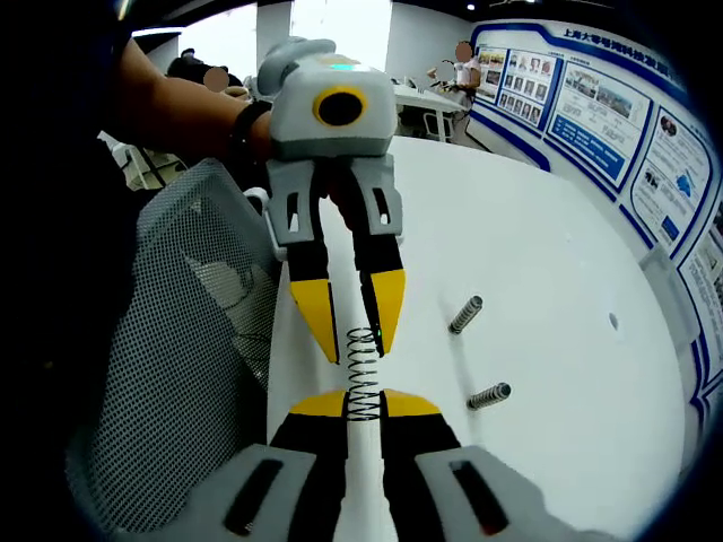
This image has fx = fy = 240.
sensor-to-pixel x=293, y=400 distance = 19 centimeters
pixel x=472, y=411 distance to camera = 19 centimeters
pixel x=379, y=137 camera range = 13 centimeters
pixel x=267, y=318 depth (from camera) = 27 centimeters
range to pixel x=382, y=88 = 9 centimeters
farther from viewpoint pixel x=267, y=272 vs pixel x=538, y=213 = pixel x=538, y=213
